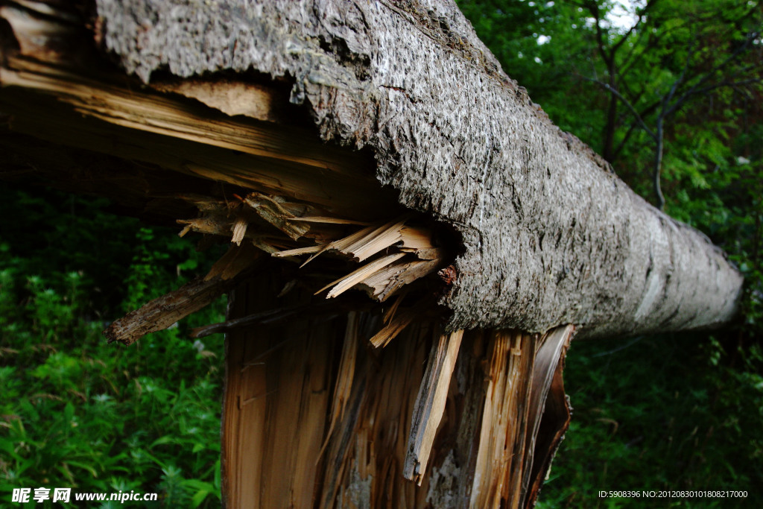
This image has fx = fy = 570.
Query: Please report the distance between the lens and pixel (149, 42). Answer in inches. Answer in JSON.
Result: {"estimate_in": 14.8}
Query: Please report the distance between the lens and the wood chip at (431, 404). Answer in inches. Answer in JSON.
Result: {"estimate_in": 25.1}
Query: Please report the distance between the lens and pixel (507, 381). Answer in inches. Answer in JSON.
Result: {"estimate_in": 31.2}
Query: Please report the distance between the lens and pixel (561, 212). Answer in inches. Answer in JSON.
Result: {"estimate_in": 29.1}
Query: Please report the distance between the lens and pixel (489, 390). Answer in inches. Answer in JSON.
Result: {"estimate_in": 30.4}
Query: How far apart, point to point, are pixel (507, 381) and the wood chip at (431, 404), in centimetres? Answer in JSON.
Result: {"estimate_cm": 19.6}
